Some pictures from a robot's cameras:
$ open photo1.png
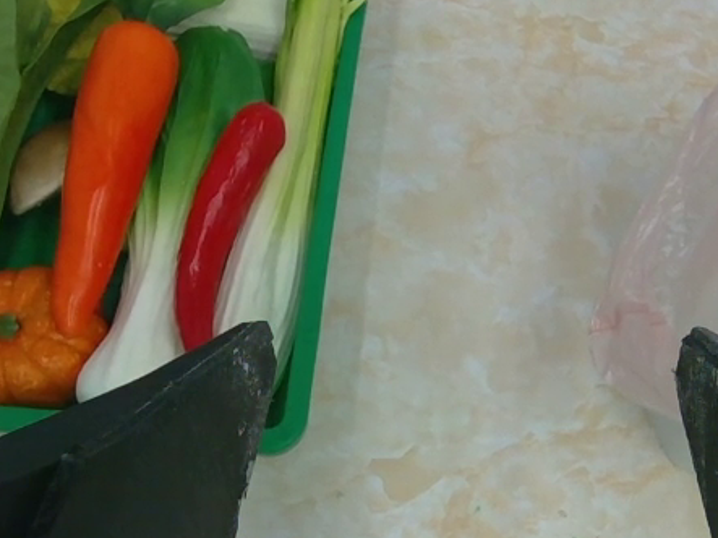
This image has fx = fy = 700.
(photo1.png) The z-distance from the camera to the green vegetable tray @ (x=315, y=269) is 15.5 inches.
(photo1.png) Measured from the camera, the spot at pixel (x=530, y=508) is 15.5 inches away.
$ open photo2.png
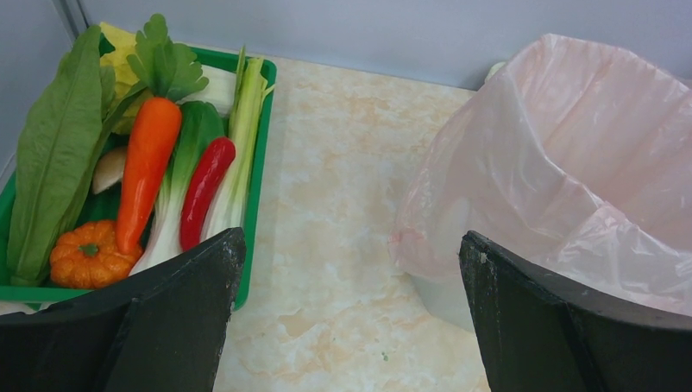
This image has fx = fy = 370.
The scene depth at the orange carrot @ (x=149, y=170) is 15.0 inches.
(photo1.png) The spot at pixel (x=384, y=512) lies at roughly 15.4 inches from the camera.
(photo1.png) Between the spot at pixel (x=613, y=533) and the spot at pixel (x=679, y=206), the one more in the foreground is the spot at pixel (x=679, y=206).
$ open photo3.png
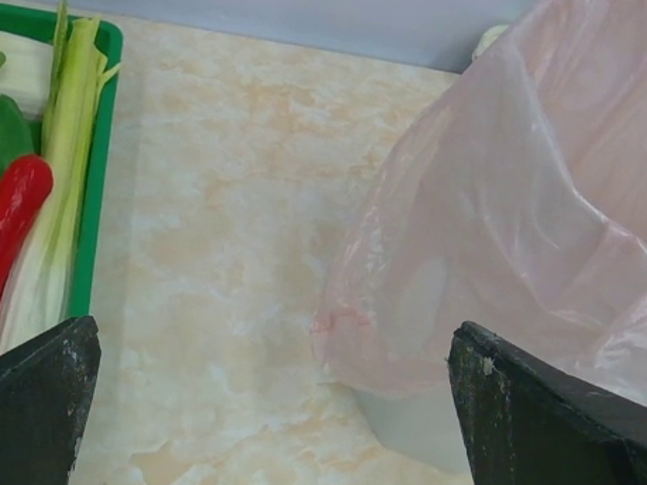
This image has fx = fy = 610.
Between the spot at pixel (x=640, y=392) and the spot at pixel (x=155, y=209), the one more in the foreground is the spot at pixel (x=640, y=392).
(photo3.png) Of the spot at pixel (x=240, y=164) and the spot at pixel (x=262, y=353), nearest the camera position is the spot at pixel (x=262, y=353).
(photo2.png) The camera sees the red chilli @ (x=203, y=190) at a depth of 15.5 inches.
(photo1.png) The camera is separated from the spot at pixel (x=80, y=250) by 14.6 inches.
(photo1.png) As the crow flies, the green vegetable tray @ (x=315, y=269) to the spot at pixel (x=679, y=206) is 7.7 inches.
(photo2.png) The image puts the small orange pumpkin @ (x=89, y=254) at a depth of 13.9 inches.
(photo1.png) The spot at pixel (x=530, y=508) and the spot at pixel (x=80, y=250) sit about 10.9 inches from each other.
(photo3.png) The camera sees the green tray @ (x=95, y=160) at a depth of 17.4 inches.
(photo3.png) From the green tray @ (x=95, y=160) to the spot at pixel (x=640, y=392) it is 14.8 inches.
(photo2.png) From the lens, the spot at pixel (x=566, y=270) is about 8.7 inches away.
